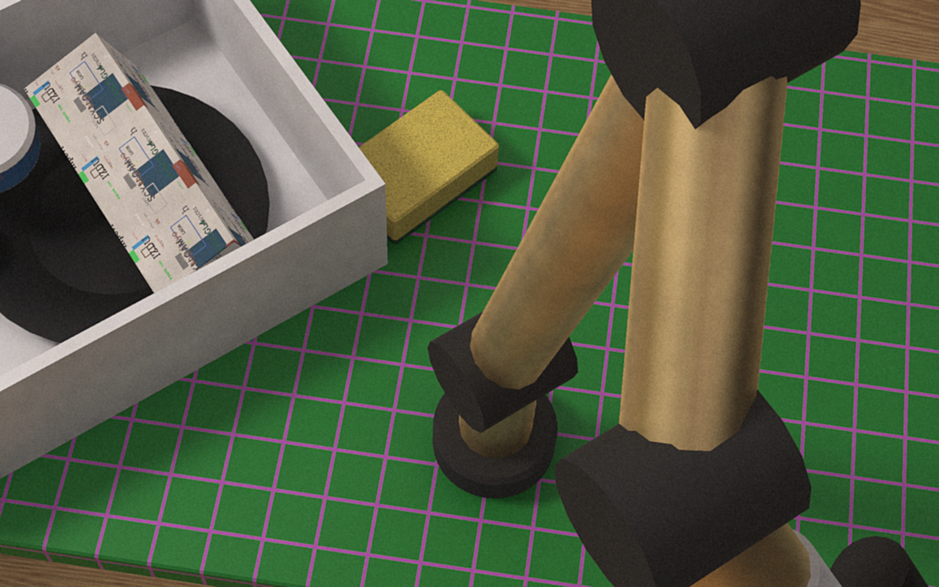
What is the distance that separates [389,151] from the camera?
1.32 m

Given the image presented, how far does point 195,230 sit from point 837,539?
51.9cm

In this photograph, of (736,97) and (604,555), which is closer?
(736,97)

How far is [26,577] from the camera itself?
83.43 inches

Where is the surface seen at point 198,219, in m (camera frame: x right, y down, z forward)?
(-0.196, -0.053, 1.206)

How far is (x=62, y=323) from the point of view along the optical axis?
1.27m

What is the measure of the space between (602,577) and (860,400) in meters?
0.25

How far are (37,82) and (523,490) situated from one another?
0.48m

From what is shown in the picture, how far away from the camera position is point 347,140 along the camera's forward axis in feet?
4.03

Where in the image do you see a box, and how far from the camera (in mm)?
[136,163], 1229 mm

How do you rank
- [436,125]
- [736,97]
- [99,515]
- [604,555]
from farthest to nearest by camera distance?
[436,125], [99,515], [604,555], [736,97]

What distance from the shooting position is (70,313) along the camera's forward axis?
4.174ft

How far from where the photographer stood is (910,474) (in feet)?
4.09

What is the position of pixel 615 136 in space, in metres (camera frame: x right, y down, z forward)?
(0.063, -0.068, 0.715)

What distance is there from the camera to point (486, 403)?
108.4cm

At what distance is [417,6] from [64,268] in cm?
37.9

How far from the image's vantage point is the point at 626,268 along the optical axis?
4.335 ft
